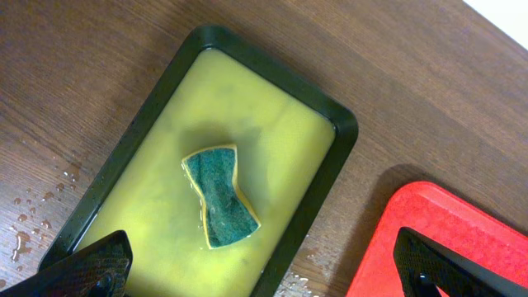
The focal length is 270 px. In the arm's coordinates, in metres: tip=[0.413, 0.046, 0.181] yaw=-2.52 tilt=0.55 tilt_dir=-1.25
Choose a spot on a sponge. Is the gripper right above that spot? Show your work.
Sponge: pixel (229, 219)
Spot straight below the gripper: (233, 196)
Gap right in the picture ~ -0.002 m
Gap up in the picture ~ -0.020 m
Picture right, in the arm's axes = (cos(yaw), sin(yaw)) = (cos(-2.52), sin(-2.52)) = (-0.813, -0.582)
Picture up, in the arm's axes = (-sin(yaw), cos(yaw)) = (0.582, -0.813)
Move = gap right * picture right + gap up * picture up = -0.002 * (-0.813, -0.582) + (-0.020) * (0.582, -0.813) = (-0.010, 0.017) m
Goal = tip + move = (0.413, 0.046) + (-0.010, 0.017) = (0.403, 0.063) m
Distance to move = sqrt((-0.010)**2 + 0.017**2) = 0.01972 m
Lined up (within 0.02 m)? 0.01972 < 0.02, so yes
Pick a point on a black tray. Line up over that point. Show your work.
Black tray: pixel (209, 36)
Spot straight below the gripper: (233, 196)
Gap right in the picture ~ -0.025 m
Gap up in the picture ~ 0.156 m
Picture right, in the arm's axes = (cos(yaw), sin(yaw)) = (cos(-2.52), sin(-2.52)) = (-0.813, -0.582)
Picture up, in the arm's axes = (-sin(yaw), cos(yaw)) = (0.582, -0.813)
Move = gap right * picture right + gap up * picture up = -0.025 * (-0.813, -0.582) + 0.156 * (0.582, -0.813) = (0.111, -0.112) m
Goal = tip + move = (0.413, 0.046) + (0.111, -0.112) = (0.524, -0.066) m
Distance to move = sqrt(0.111**2 + (-0.112)**2) = 0.158 m
Lined up to begin with (within 0.02 m)? 0.158 >= 0.02, so no
